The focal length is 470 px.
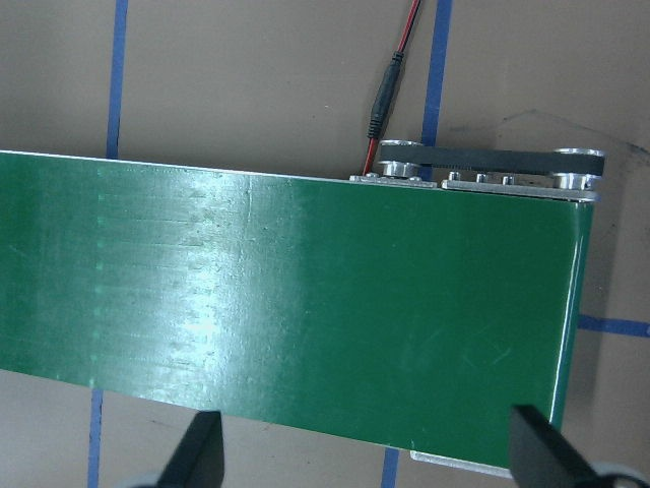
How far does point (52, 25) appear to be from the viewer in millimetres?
369

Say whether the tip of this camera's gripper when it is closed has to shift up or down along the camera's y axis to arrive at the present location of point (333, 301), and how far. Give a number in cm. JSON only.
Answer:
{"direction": "up", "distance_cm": 2.5}

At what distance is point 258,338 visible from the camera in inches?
11.15

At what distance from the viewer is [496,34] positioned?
1.011 ft

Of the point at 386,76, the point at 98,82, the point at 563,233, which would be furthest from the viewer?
the point at 98,82

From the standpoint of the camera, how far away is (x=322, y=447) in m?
0.354

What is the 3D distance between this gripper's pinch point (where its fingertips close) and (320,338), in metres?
0.118

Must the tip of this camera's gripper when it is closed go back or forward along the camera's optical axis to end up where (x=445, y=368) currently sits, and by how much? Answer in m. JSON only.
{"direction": "forward", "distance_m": 0.103}

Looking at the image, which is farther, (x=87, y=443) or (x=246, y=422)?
(x=87, y=443)

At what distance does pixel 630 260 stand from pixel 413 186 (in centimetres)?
16.0

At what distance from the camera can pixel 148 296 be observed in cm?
29.5

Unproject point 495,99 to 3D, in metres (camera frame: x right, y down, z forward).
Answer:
(0.109, -0.094, 0.311)

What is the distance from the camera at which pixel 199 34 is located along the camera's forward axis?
34.6 centimetres

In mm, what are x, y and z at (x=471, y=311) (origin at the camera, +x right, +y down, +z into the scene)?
(77, 39, 259)

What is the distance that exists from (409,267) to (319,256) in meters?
0.052

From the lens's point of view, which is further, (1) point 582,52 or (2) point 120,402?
(2) point 120,402

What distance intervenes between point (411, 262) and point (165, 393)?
175mm

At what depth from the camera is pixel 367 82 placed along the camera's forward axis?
1.069 feet

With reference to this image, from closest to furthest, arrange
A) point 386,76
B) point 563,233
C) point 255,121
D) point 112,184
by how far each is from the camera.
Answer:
1. point 563,233
2. point 112,184
3. point 386,76
4. point 255,121

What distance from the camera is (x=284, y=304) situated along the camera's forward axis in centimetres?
27.9

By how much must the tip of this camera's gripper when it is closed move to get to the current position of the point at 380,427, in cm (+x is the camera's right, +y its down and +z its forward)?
(1.8, 4.8, 11.1)

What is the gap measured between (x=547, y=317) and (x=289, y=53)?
24.2cm

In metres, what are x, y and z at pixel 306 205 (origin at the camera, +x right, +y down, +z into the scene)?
(-0.014, -0.020, 0.272)

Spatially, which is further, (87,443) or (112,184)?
(87,443)

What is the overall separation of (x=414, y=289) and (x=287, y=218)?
0.084 metres

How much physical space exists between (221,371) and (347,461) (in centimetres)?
13.2

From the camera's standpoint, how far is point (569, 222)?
0.805 feet
